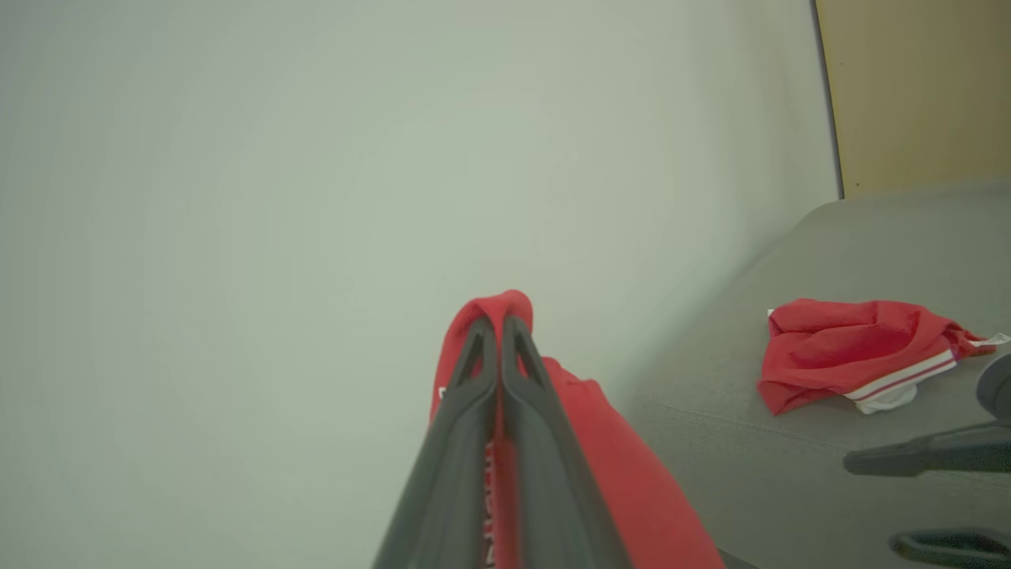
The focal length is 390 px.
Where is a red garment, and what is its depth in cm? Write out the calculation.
Location: (855, 350)
Edges: (875, 301), (876, 409)
Span in pixels = √((876 − 875)² + (409 − 301)²) = 108 px
Actual span ≈ 11.0 cm
Distance from the camera = focal length × actual span / span in pixels = 390 × 11.0 / 108 = 39.7 cm
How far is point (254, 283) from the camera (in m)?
0.41
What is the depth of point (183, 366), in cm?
37.6
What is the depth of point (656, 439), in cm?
55.7
